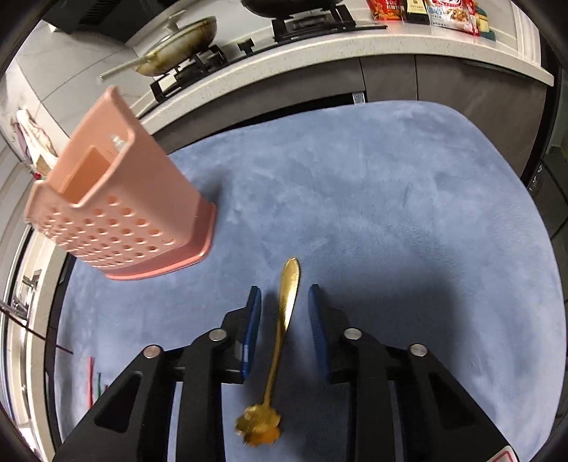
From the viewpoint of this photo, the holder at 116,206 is 10.9 cm away.
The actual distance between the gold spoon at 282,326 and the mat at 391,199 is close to 11.3 cm.
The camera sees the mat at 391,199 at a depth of 14.3 cm.
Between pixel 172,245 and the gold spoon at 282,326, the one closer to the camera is the gold spoon at 282,326.
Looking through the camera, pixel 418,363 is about 5.6 cm away.
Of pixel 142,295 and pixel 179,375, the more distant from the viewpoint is pixel 142,295.
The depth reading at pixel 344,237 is 14.1 cm.
